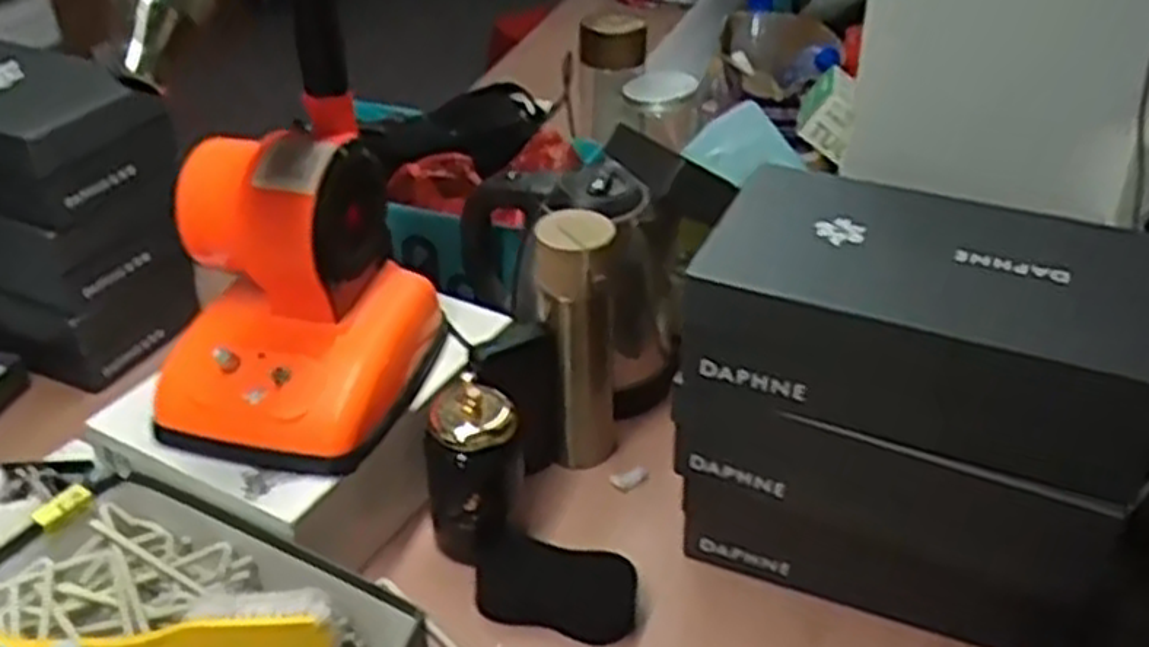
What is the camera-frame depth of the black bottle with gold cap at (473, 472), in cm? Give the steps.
Edges: (454, 382), (474, 564)
Physical size parallel to the image plane ~ 14.6 cm
Apparent size = sqrt((474 - 454)**2 + (564 - 382)**2) = 183 px
Focal length ~ 1010 px
Distance from the camera = focal length * physical size / apparent size = 1010 * 14.6 / 183 = 80.6 cm
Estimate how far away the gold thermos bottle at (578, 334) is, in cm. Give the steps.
Edges: (575, 208), (575, 469)
Physical size parallel to the image plane ~ 22.7 cm
Apparent size = 469 - 208 = 261 px
Distance from the camera = focal length * physical size / apparent size = 1010 * 22.7 / 261 = 87.8 cm
